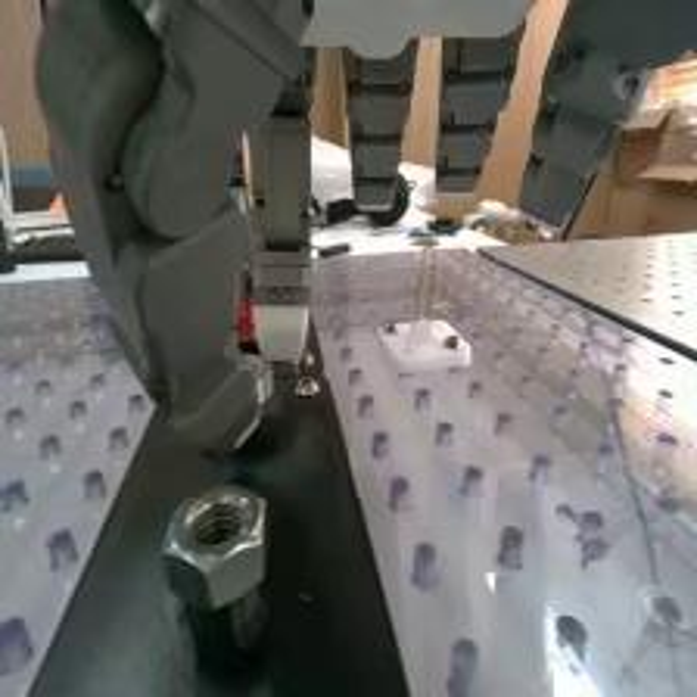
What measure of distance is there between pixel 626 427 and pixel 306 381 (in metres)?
0.123

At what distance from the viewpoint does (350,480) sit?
0.125 m

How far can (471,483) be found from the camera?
0.440ft

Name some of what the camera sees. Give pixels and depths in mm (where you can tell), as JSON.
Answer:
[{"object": "hex nut", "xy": [219, 533]}, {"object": "dark strip", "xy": [318, 614], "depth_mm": 89}]

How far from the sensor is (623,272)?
351 millimetres

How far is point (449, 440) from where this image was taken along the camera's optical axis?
15.4cm

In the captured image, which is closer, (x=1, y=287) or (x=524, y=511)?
(x=524, y=511)

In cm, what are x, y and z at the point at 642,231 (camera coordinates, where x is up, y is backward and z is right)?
(53.7, -261.2, 178.9)

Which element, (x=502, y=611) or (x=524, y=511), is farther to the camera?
(x=524, y=511)

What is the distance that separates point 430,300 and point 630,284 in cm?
16.1

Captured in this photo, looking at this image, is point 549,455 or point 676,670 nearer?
point 676,670

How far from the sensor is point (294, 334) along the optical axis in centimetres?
18.2

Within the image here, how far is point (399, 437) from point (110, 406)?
12.4 cm

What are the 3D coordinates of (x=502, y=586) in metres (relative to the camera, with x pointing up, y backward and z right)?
(-0.044, -0.102, 0.036)

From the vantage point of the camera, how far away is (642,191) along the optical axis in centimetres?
261.4

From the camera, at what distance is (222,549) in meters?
0.079

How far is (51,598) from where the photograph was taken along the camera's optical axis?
10.3 cm

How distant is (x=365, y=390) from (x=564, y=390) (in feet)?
0.280
